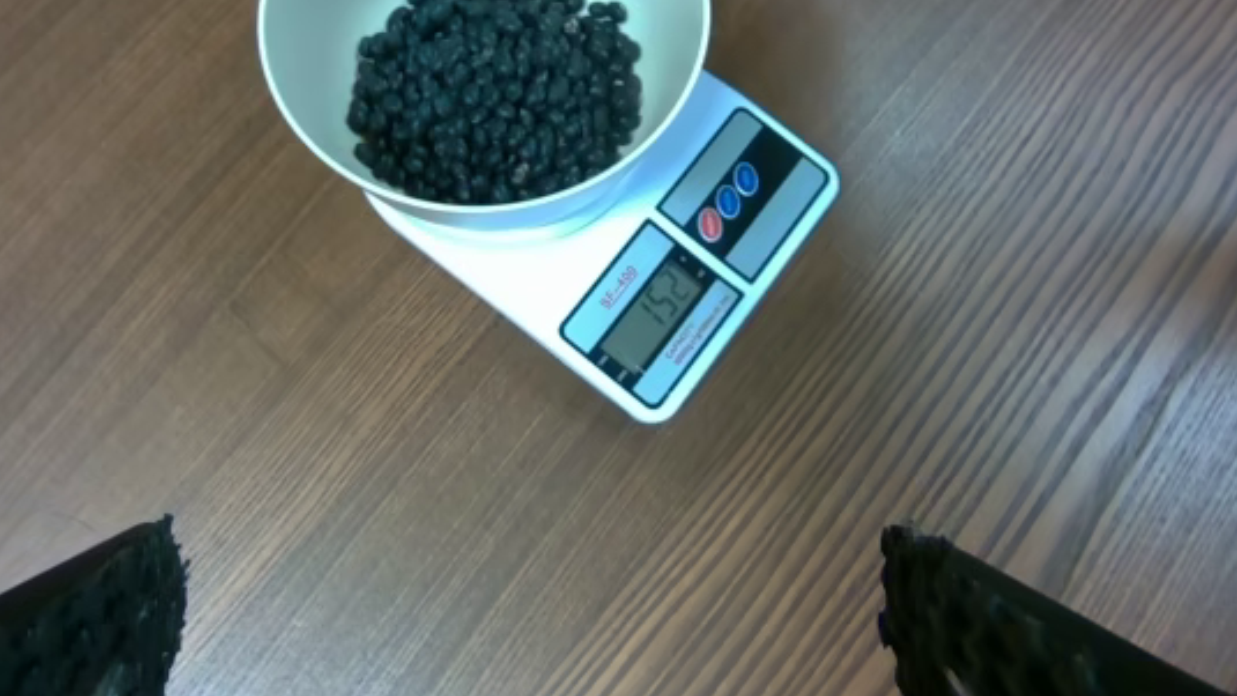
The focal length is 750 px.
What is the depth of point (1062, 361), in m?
0.344
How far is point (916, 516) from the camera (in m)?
0.327
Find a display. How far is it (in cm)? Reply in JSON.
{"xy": [655, 313], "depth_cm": 33.2}
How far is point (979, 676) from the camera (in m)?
0.079
